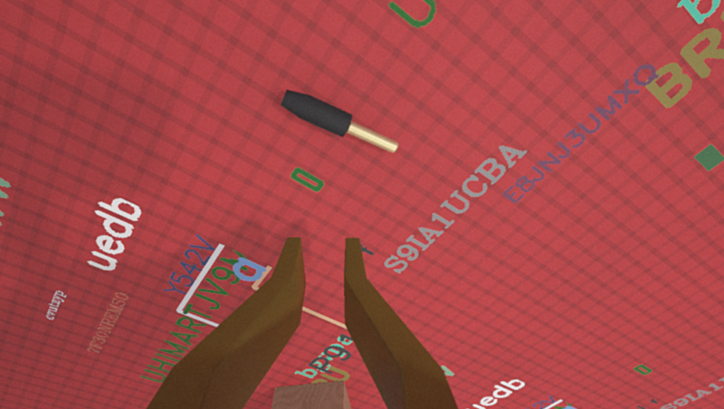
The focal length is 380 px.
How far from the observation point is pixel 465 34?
11.2cm

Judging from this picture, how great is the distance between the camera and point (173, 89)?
11.8cm

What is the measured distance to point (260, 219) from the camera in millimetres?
147

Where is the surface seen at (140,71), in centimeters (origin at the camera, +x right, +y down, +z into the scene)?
(-6.7, -4.0, 11.5)

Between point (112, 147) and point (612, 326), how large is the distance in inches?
9.11

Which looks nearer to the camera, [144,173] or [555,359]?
[144,173]

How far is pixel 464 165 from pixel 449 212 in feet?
0.069

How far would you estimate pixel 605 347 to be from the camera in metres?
0.201

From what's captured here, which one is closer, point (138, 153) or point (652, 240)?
point (138, 153)

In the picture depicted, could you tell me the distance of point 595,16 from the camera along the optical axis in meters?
0.111

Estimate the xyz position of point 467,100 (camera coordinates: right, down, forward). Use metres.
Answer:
(0.034, -0.033, 0.123)

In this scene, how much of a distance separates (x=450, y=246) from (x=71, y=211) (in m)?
0.147

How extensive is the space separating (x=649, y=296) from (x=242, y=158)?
0.624 ft

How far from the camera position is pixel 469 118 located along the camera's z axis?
0.416 ft

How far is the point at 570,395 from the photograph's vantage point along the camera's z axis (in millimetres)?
226

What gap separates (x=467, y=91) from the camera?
4.80 inches

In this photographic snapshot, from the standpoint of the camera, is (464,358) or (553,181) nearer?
(553,181)
